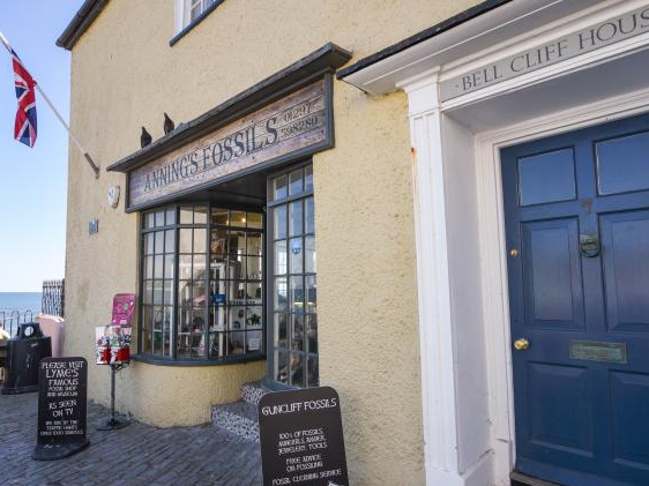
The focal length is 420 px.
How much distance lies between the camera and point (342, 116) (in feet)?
11.3

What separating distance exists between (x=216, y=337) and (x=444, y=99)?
161 inches

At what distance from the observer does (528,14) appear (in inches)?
92.2

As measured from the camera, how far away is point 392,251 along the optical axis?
3042 mm

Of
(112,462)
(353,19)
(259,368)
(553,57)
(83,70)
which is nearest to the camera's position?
(553,57)

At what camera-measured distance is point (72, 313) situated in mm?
7160

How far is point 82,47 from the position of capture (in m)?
7.76

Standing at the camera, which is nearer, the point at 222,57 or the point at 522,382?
the point at 522,382

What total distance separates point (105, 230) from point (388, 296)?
17.7 ft

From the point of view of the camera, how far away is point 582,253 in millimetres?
2689

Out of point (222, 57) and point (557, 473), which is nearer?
point (557, 473)

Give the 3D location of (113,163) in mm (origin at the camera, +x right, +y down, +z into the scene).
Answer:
(-3228, -1216, 6300)

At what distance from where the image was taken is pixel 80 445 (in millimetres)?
4597

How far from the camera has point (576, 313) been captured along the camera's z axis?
270cm

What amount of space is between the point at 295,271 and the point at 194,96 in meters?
2.64

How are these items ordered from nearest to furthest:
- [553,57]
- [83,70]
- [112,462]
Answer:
[553,57] → [112,462] → [83,70]

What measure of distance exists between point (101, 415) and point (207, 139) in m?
4.25

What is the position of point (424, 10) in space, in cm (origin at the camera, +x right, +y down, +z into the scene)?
(69, -161, 301)

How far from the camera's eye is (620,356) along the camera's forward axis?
2.53 meters

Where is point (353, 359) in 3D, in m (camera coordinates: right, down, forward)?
(0.22, 0.89, 3.23)

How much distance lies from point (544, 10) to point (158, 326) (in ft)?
17.7

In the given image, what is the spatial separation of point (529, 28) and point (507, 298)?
1.66m

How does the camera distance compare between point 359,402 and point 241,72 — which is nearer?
point 359,402
